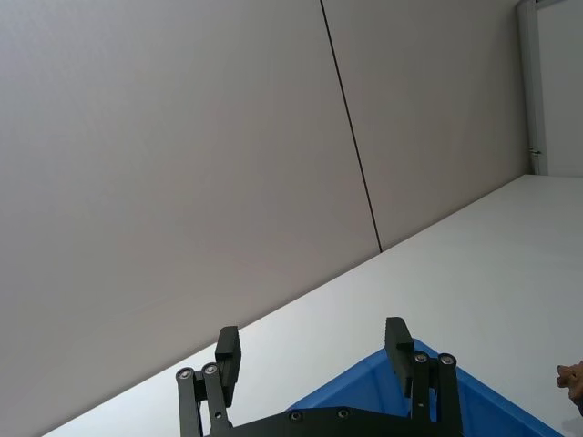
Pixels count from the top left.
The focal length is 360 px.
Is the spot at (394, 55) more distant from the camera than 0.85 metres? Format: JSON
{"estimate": false}
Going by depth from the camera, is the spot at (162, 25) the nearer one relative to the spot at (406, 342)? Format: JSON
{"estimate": false}
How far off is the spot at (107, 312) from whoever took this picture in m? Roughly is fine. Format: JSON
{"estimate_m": 0.47}
